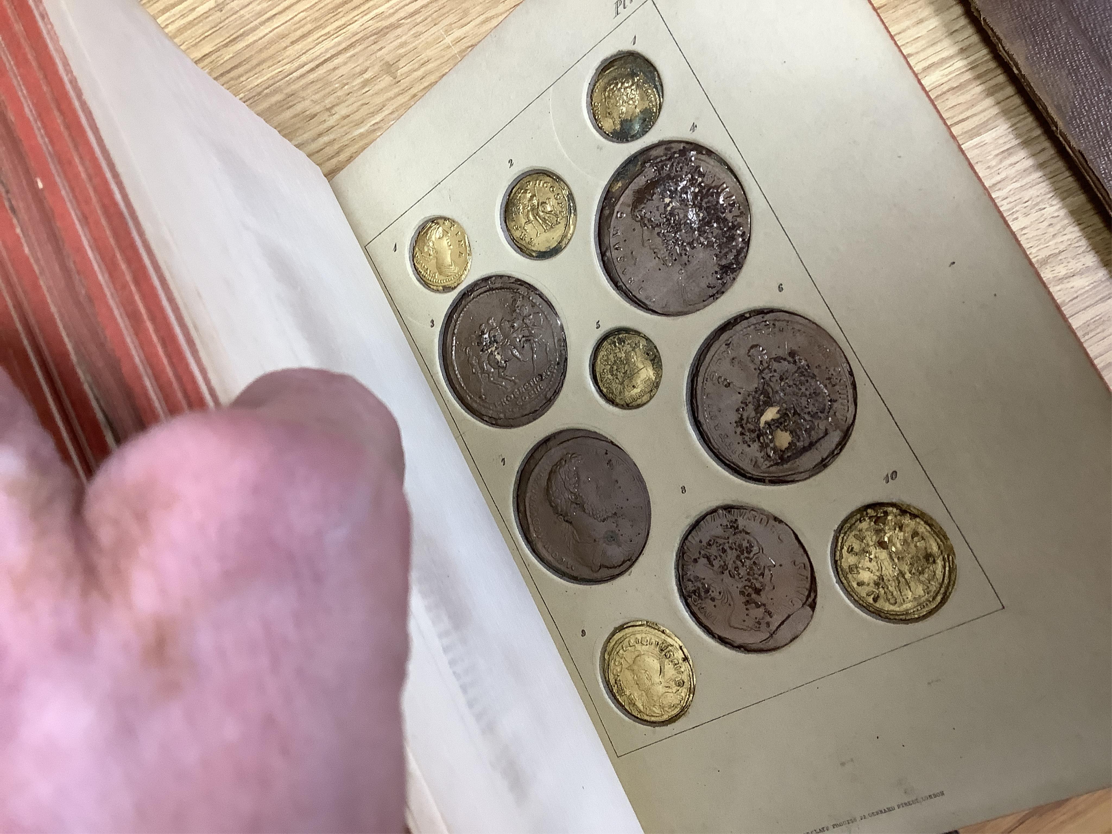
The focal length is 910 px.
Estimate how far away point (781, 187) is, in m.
0.186
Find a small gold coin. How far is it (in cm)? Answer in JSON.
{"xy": [894, 562], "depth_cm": 18.2}
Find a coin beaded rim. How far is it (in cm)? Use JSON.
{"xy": [700, 432], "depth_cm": 20.0}
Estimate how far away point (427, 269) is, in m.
0.229
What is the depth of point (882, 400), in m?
0.179
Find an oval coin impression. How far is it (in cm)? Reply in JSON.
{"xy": [648, 672], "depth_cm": 21.0}
